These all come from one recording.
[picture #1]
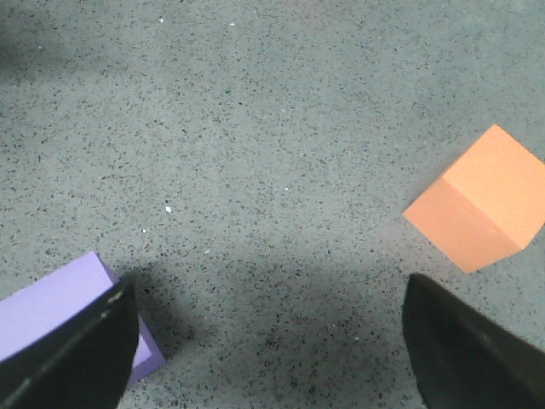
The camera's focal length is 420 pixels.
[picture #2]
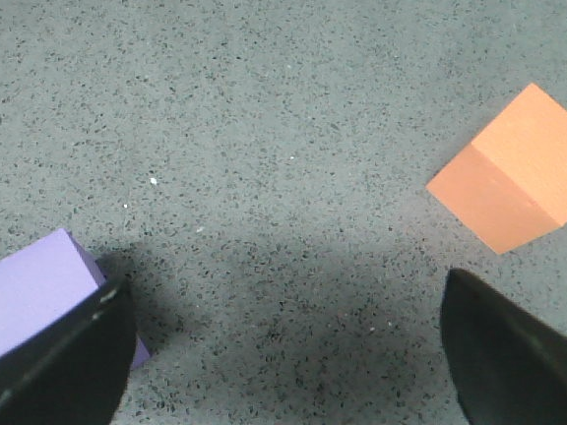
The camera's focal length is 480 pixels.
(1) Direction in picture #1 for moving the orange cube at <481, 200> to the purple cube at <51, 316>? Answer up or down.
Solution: down
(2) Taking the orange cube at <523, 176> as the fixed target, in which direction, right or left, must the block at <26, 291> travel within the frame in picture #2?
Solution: right
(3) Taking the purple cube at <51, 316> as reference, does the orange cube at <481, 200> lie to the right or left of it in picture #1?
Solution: right
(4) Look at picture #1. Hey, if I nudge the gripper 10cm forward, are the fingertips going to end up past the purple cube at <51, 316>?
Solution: yep
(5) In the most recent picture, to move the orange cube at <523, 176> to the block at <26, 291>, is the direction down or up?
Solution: down
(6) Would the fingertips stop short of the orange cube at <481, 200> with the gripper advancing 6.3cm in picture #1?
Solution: yep
